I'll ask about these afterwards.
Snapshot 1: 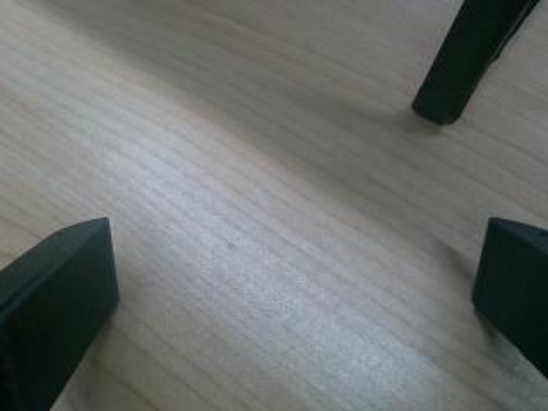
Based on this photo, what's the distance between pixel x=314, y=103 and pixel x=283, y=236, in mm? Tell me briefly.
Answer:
~68 millimetres
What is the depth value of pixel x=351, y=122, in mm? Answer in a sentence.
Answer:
I'd estimate 166 millimetres.
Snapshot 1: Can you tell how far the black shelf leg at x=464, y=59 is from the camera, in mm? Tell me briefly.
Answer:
Maybe 138 millimetres.
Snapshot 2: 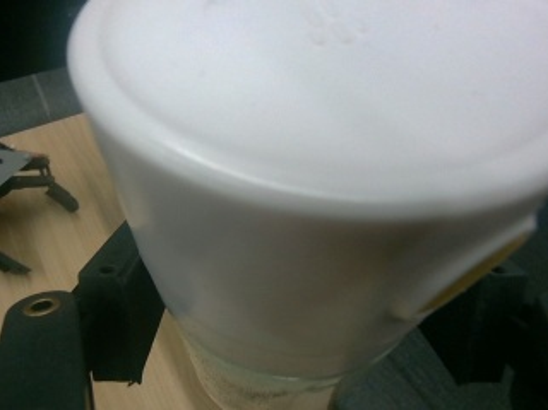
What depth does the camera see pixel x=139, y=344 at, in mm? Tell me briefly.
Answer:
74 millimetres, roughly.
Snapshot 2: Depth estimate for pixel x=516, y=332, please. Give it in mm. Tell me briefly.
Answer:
Maybe 73 millimetres.
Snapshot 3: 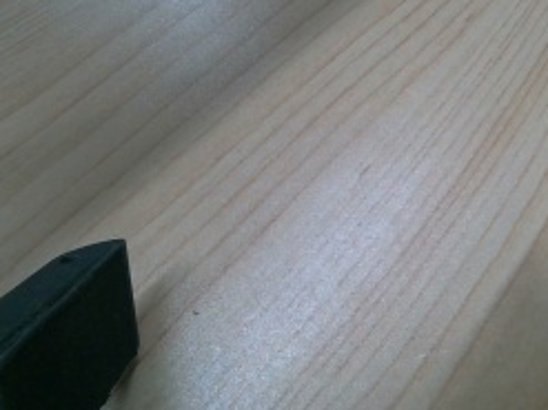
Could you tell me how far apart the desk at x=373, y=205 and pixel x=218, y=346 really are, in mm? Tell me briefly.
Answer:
approx 50 millimetres
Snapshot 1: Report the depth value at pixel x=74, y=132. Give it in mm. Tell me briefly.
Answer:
Estimated at 156 millimetres.
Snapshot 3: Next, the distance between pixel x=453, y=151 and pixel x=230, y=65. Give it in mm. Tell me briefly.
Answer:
Somewhere around 69 millimetres.
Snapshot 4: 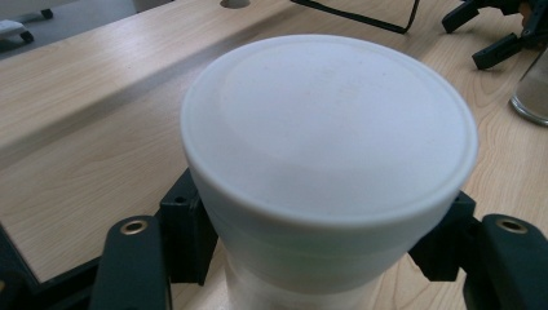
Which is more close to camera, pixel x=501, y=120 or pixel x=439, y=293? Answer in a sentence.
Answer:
That's pixel x=439, y=293.
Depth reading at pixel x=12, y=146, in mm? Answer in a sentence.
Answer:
I'd say 266 millimetres.
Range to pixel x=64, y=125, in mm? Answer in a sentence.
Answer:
It's 287 millimetres away.
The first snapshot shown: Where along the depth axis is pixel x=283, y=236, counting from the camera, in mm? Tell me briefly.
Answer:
Looks like 138 millimetres.
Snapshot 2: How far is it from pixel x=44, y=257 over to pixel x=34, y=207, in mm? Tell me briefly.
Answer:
Straight line: 76 millimetres.
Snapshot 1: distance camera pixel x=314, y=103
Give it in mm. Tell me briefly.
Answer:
170 millimetres.
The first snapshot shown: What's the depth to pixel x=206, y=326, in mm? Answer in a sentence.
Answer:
I'd say 122 millimetres.
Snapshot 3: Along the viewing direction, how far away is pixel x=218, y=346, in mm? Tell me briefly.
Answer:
103 millimetres from the camera.
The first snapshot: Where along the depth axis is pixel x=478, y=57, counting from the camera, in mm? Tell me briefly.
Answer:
Depth: 135 millimetres.
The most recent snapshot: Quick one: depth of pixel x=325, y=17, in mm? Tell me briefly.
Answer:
Roughly 454 millimetres from the viewpoint.
